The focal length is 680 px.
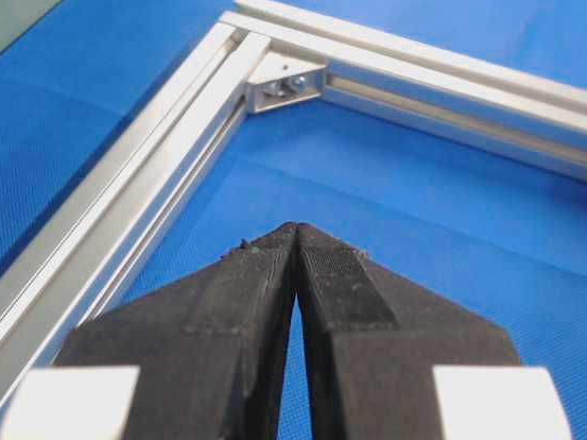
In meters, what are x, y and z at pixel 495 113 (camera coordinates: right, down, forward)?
(0.087, -0.046, 0.293)

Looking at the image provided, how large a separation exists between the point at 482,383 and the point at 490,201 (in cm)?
23.7

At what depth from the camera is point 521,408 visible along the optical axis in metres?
0.062

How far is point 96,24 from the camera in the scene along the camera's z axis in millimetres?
354

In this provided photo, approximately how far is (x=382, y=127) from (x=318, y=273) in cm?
22.4

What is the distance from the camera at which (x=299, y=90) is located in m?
0.312

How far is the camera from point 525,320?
254mm

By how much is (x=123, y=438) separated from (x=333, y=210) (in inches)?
8.91

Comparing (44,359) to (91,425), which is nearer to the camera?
(91,425)

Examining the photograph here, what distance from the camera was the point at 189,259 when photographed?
260 millimetres

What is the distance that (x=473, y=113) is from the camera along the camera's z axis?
299 mm

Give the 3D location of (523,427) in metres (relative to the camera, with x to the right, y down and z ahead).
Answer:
(0.021, 0.019, 0.060)

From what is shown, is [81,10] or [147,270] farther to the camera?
[81,10]

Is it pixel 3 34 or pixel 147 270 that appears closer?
pixel 147 270

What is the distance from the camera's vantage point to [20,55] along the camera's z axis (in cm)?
33.3

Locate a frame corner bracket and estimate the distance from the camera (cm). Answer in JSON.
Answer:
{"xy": [283, 85], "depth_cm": 30.7}

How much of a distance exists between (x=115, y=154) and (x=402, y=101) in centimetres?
13.1

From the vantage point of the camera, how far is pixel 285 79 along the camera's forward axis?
30.1 centimetres
